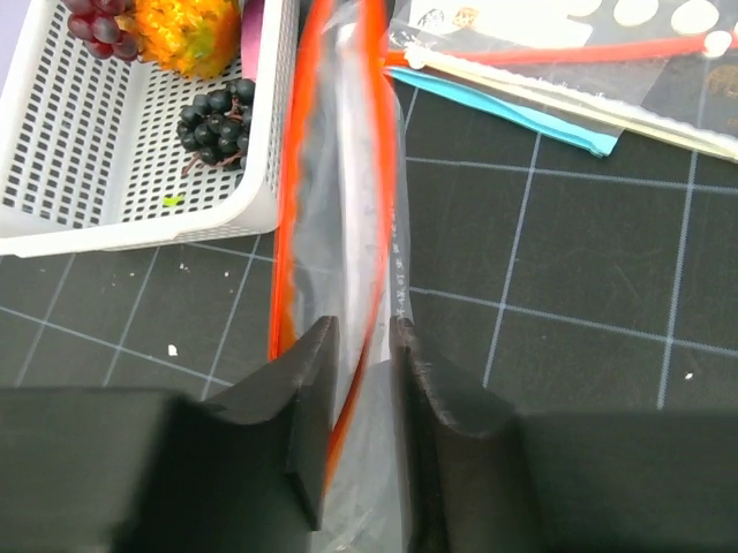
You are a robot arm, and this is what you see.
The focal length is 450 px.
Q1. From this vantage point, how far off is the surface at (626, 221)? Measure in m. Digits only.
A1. 0.31

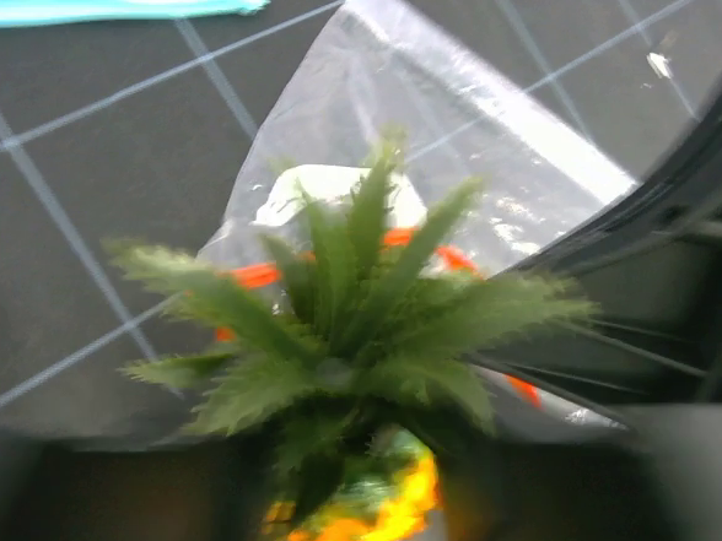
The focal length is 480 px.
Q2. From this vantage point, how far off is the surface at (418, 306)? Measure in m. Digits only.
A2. 0.10

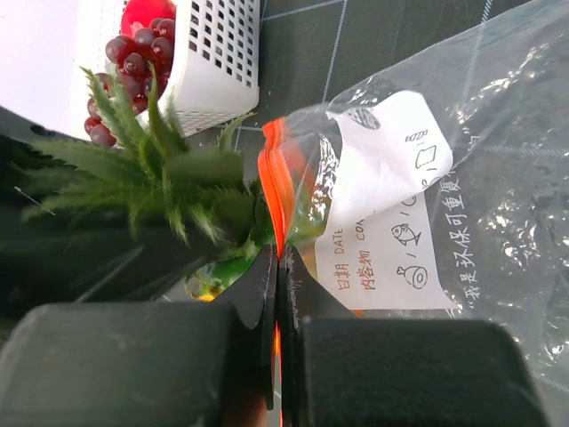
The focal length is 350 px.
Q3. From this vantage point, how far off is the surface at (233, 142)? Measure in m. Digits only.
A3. 0.36

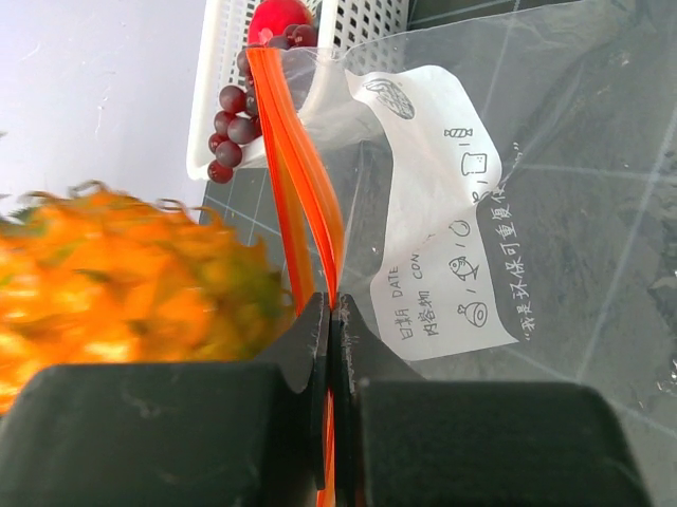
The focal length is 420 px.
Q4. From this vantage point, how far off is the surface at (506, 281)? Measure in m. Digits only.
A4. 0.24

